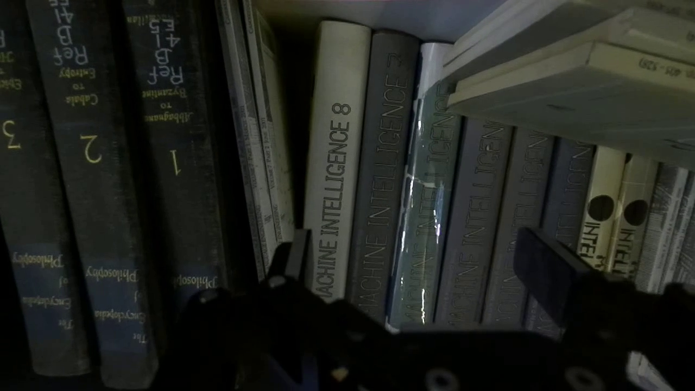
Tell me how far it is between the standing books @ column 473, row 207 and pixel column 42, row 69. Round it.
Around 31 cm, point to point.

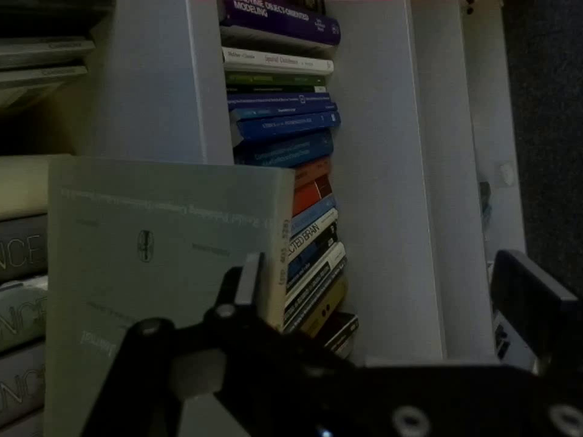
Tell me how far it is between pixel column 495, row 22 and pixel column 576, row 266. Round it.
Around 72 cm, point to point.

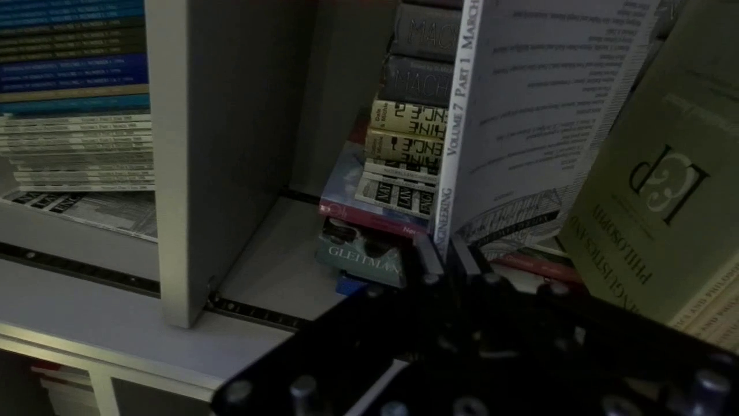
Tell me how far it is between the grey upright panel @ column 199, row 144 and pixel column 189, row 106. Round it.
Around 3 cm, point to point.

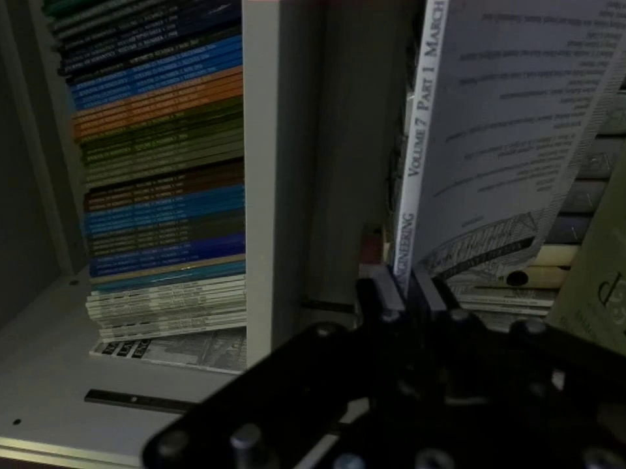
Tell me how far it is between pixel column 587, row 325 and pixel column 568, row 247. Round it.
Around 9 cm, point to point.

